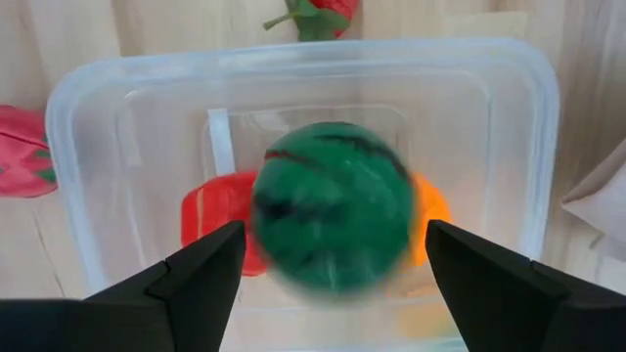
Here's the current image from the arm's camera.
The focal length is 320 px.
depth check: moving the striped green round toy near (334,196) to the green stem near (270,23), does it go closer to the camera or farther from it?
farther

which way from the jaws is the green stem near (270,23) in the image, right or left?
left

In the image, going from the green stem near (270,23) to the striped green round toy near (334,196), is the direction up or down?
down

